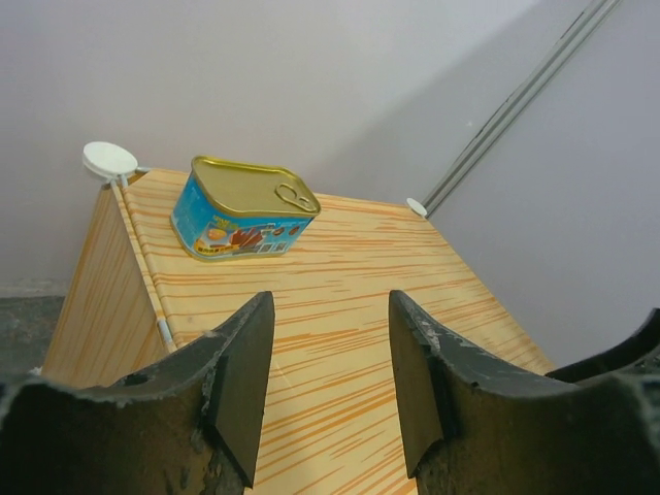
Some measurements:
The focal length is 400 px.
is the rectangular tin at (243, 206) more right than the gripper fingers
no
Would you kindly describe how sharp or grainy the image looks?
Slightly soft and grainy.
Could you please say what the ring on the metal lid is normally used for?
It is normally pulled to open the lid.
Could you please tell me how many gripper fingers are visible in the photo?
There are two gripper fingers visible.
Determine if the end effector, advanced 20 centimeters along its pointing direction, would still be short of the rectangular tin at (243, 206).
no
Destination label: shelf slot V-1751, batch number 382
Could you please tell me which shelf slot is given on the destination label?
Shelf slot V-1751
